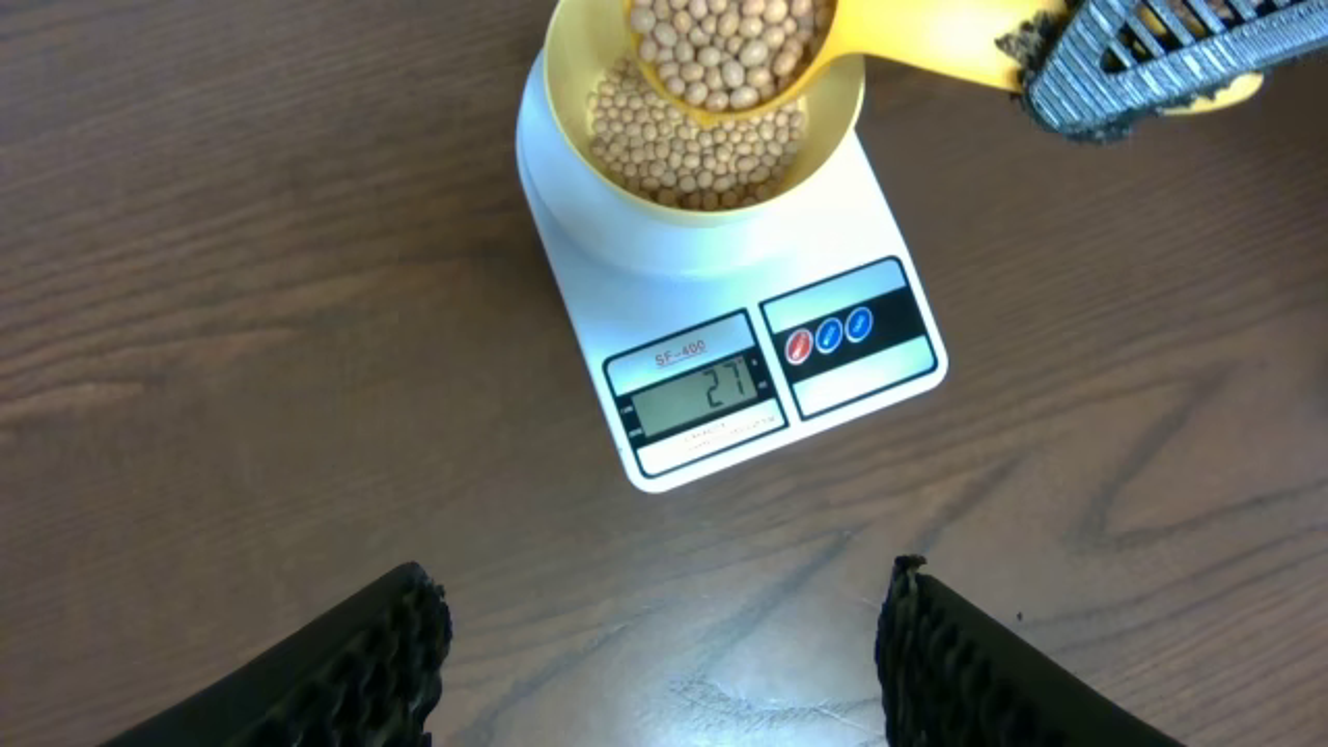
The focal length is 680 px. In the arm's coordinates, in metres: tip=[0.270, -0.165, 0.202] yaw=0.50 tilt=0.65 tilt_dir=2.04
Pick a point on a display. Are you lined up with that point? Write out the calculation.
Display: at (716, 386)
Going straight down, the gripper lands at: (654, 540)
Gap right in the image ≈ 0.027 m
Gap up in the image ≈ 0.066 m
Image right, in the arm's axes = (cos(yaw), sin(yaw)) = (cos(0.50), sin(0.50)) = (0.878, 0.479)
Image up, in the arm's axes = (-sin(yaw), cos(yaw)) = (-0.479, 0.878)
Move = gap right × image right + gap up × image up = 0.027 × (0.878, 0.479) + 0.066 × (-0.479, 0.878) = (-0.008, 0.071) m
Goal = tip + move = (0.270, -0.165) + (-0.008, 0.071) = (0.262, -0.094) m
Length of the move = √((-0.008)² + 0.071²) = 0.071 m
Lined up (within 0.02 m)? 0.071 ≥ 0.02, so no
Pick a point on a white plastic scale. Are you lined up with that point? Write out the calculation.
White plastic scale: at (754, 322)
Going straight down, the gripper lands at: (654, 540)
Gap right in the image ≈ 0.042 m
Gap up in the image ≈ 0.094 m
Image right, in the arm's axes = (cos(yaw), sin(yaw)) = (cos(0.50), sin(0.50)) = (0.878, 0.479)
Image up, in the arm's axes = (-sin(yaw), cos(yaw)) = (-0.479, 0.878)
Move = gap right × image right + gap up × image up = 0.042 × (0.878, 0.479) + 0.094 × (-0.479, 0.878) = (-0.008, 0.103) m
Goal = tip + move = (0.270, -0.165) + (-0.008, 0.103) = (0.262, -0.062) m
Length of the move = √((-0.008)² + 0.103²) = 0.103 m
Lined up (within 0.02 m)? 0.103 ≥ 0.02, so no
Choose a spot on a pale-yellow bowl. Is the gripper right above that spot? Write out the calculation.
Pale-yellow bowl: at (588, 42)
Going straight down, the gripper lands at: (654, 540)
Gap right in the image ≈ -0.029 m
Gap up in the image ≈ 0.193 m
Image right, in the arm's axes = (cos(yaw), sin(yaw)) = (cos(0.50), sin(0.50)) = (0.878, 0.479)
Image up, in the arm's axes = (-sin(yaw), cos(yaw)) = (-0.479, 0.878)
Move = gap right × image right + gap up × image up = -0.029 × (0.878, 0.479) + 0.193 × (-0.479, 0.878) = (-0.118, 0.156) m
Goal = tip + move = (0.270, -0.165) + (-0.118, 0.156) = (0.152, -0.009) m
Length of the move = √((-0.118)² + 0.156²) = 0.196 m
Lined up (within 0.02 m)? 0.196 ≥ 0.02, so no
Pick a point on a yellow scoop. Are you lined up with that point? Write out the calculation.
Yellow scoop: at (934, 34)
Going straight down, the gripper lands at: (654, 540)
Gap right in the image ≈ 0.067 m
Gap up in the image ≈ 0.129 m
Image right, in the arm's axes = (cos(yaw), sin(yaw)) = (cos(0.50), sin(0.50)) = (0.878, 0.479)
Image up, in the arm's axes = (-sin(yaw), cos(yaw)) = (-0.479, 0.878)
Move = gap right × image right + gap up × image up = 0.067 × (0.878, 0.479) + 0.129 × (-0.479, 0.878) = (-0.003, 0.145) m
Goal = tip + move = (0.270, -0.165) + (-0.003, 0.145) = (0.267, -0.020) m
Length of the move = √((-0.003)² + 0.145²) = 0.145 m
Lined up (within 0.02 m)? 0.145 ≥ 0.02, so no
